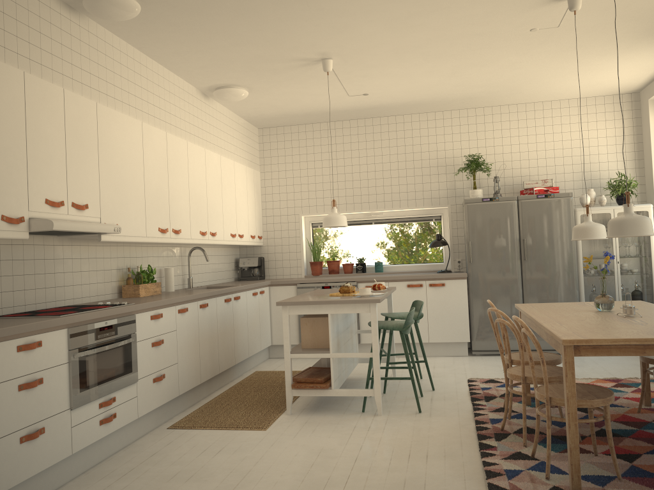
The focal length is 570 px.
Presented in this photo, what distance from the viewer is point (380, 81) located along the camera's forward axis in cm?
561

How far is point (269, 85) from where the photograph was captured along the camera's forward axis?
5563mm

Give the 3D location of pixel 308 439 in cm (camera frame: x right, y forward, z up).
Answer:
(-12, 370, -130)

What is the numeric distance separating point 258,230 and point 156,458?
13.0ft

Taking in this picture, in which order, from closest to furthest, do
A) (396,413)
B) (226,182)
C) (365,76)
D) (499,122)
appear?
(396,413), (365,76), (226,182), (499,122)

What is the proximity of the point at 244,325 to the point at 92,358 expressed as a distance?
2.60 m

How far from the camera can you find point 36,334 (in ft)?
9.53

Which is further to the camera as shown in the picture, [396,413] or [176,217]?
[176,217]

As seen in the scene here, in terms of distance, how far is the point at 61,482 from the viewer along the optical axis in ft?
10.2

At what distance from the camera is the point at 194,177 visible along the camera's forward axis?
5381mm

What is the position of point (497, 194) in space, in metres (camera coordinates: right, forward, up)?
(1.93, 6.40, 0.53)

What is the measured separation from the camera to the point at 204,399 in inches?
194

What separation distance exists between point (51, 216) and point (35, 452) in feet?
4.38

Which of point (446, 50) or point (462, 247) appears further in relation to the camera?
point (462, 247)

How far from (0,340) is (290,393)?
2.18m

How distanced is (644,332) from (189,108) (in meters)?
4.23

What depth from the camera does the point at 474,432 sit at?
3689 mm

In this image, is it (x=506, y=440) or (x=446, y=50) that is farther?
(x=446, y=50)

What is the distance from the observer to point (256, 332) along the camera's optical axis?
6.22 meters

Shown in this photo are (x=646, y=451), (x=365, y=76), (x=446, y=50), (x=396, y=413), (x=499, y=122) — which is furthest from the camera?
(x=499, y=122)

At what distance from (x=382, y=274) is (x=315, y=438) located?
3494 millimetres

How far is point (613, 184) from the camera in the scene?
20.5 ft

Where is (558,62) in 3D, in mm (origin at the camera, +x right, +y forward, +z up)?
(2163, 5291, 1664)
